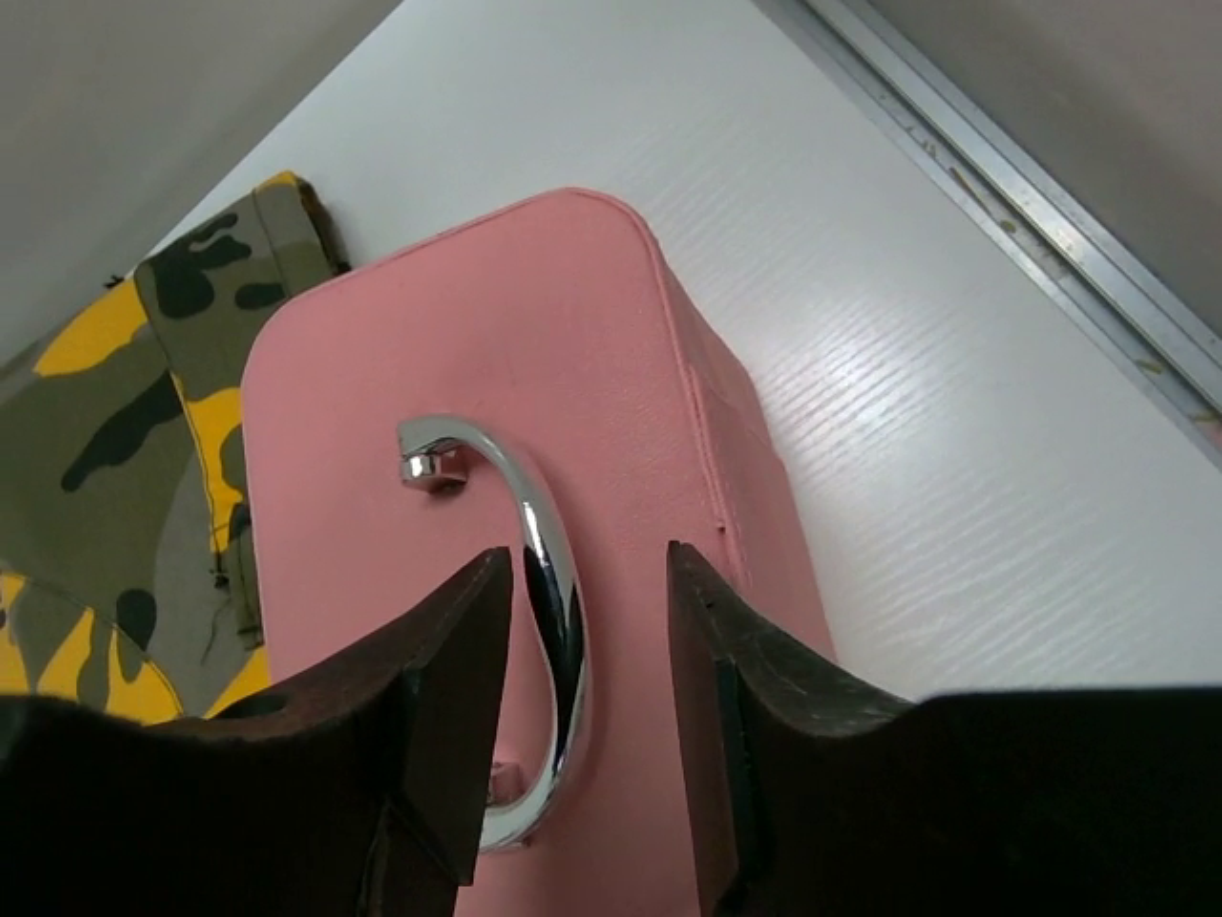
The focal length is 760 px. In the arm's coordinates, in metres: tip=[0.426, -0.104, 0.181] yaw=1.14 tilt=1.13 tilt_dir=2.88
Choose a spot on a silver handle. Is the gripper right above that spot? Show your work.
Silver handle: at (545, 554)
Going straight down, the gripper lands at: (608, 566)
Gap right in the picture ≈ -0.007 m
Gap up in the picture ≈ 0.001 m
Picture right, in the arm's axes = (cos(yaw), sin(yaw)) = (cos(1.14), sin(1.14)) = (0.418, 0.909)
Picture up, in the arm's axes = (-sin(yaw), cos(yaw)) = (-0.909, 0.418)
Move = gap right × picture right + gap up × picture up = -0.007 × (0.418, 0.909) + 0.001 × (-0.909, 0.418) = (-0.004, -0.006) m
Goal = tip + move = (0.426, -0.104) + (-0.004, -0.006) = (0.422, -0.110) m
Length of the move = √((-0.004)² + (-0.006)²) = 0.007 m
Lined up (within 0.02 m)? 0.007 < 0.02, so yes
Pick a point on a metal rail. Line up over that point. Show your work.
Metal rail: at (993, 172)
Going straight down, the gripper lands at: (608, 566)
Gap right in the picture ≈ 0.105 m
Gap up in the picture ≈ 0.155 m
Picture right, in the arm's axes = (cos(yaw), sin(yaw)) = (cos(1.14), sin(1.14)) = (0.418, 0.909)
Picture up, in the arm's axes = (-sin(yaw), cos(yaw)) = (-0.909, 0.418)
Move = gap right × picture right + gap up × picture up = 0.105 × (0.418, 0.909) + 0.155 × (-0.909, 0.418) = (-0.097, 0.160) m
Goal = tip + move = (0.426, -0.104) + (-0.097, 0.160) = (0.329, 0.056) m
Length of the move = √((-0.097)² + 0.160²) = 0.187 m
Already lined up (within 0.02 m)? 0.187 ≥ 0.02, so no
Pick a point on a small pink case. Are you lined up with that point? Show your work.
Small pink case: at (480, 342)
Going straight down, the gripper lands at: (608, 566)
Gap right in the picture ≈ -0.031 m
Gap up in the picture ≈ 0.054 m
Picture right, in the arm's axes = (cos(yaw), sin(yaw)) = (cos(1.14), sin(1.14)) = (0.418, 0.909)
Picture up, in the arm's axes = (-sin(yaw), cos(yaw)) = (-0.909, 0.418)
Move = gap right × picture right + gap up × picture up = -0.031 × (0.418, 0.909) + 0.054 × (-0.909, 0.418) = (-0.062, -0.006) m
Goal = tip + move = (0.426, -0.104) + (-0.062, -0.006) = (0.364, -0.110) m
Length of the move = √((-0.062)² + (-0.006)²) = 0.062 m
Lined up (within 0.02 m)? 0.062 ≥ 0.02, so no
